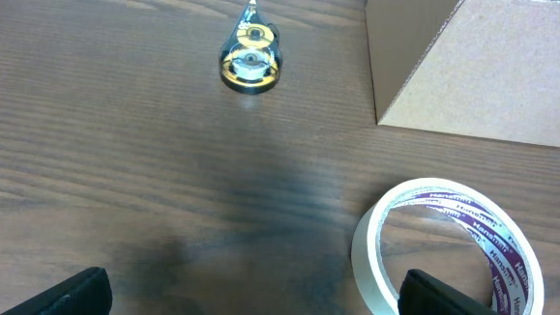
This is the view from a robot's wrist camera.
Current distance from fingertips to the tape roll at (436, 193)?
140 millimeters
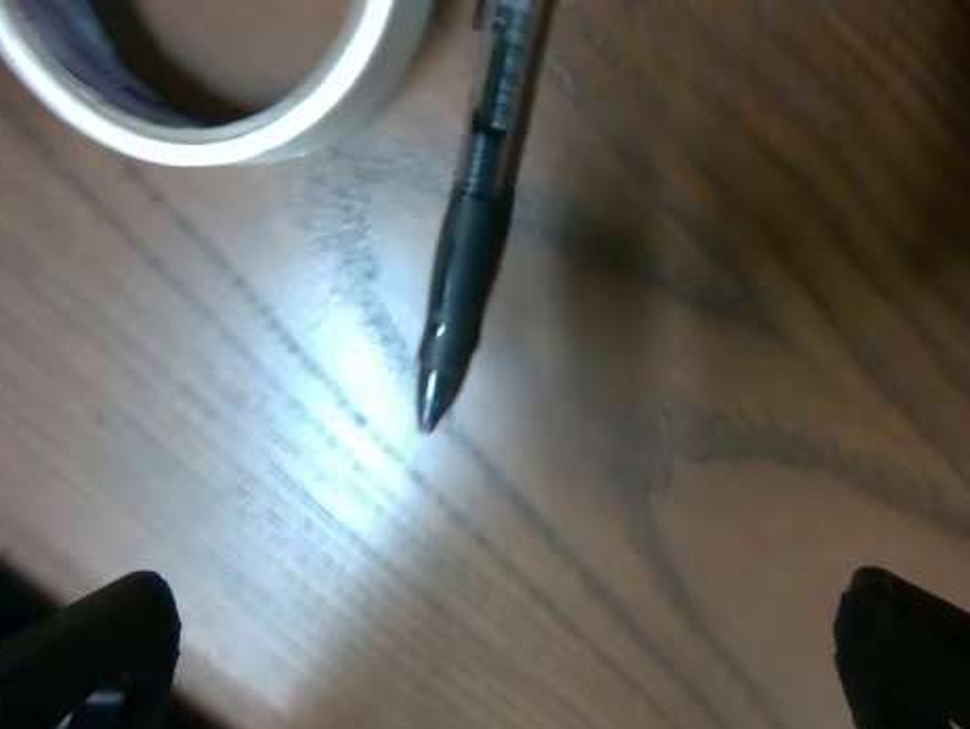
Current distance from fingertips to the tape roll at (59, 40)?
146 millimeters
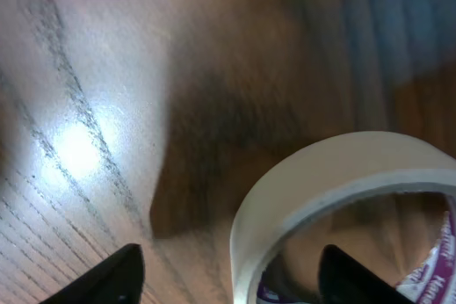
Current distance from fingertips to the tape roll at (362, 165)?
53 millimeters
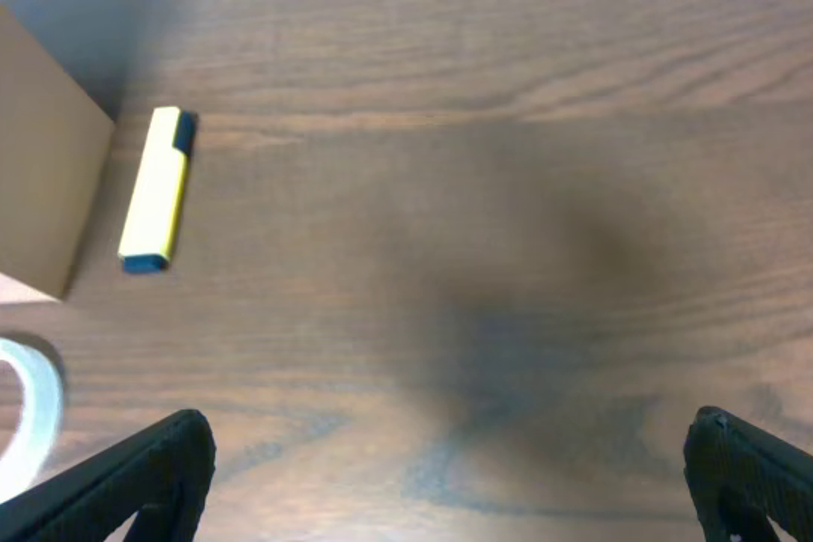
Current distance from fingertips to the tape roll at (8, 479)?
275 millimeters
